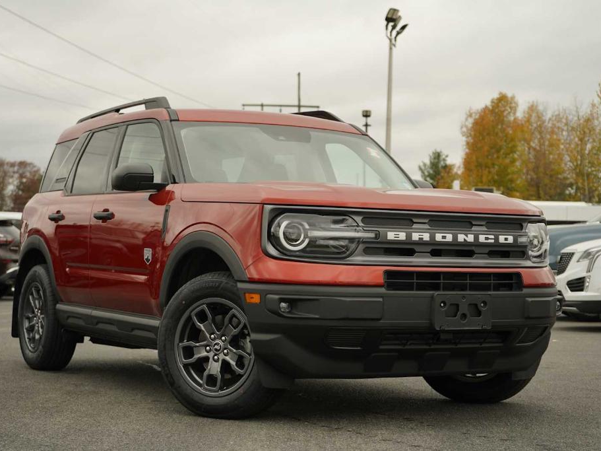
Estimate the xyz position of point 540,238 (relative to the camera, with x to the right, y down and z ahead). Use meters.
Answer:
(1.44, 0.08, 5.84)

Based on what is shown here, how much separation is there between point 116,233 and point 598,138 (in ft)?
163

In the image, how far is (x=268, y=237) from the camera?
5214 mm

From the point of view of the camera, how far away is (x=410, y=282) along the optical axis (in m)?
5.23

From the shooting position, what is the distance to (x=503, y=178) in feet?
210

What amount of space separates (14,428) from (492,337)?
8.93 feet

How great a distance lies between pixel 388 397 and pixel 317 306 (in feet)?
6.14

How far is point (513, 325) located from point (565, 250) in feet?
28.1

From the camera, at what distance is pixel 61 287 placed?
7722mm

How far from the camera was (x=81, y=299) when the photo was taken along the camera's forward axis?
24.2 ft

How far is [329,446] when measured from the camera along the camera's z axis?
489 cm

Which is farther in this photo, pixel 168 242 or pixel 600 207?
pixel 600 207

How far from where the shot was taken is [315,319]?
5067mm

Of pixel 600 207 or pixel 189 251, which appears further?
pixel 600 207

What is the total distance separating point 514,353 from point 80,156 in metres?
4.07

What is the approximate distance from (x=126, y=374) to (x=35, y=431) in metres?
2.67

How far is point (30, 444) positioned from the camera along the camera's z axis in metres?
4.91

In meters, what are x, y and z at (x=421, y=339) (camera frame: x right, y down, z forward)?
(0.66, 0.62, 5.31)

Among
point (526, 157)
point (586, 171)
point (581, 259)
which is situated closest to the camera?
point (581, 259)

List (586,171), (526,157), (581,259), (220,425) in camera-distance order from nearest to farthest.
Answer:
(220,425) → (581,259) → (586,171) → (526,157)

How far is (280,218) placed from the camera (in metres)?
5.21

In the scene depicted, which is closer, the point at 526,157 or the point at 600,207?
the point at 600,207

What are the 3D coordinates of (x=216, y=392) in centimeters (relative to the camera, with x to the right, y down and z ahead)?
(-48, 96, 554)
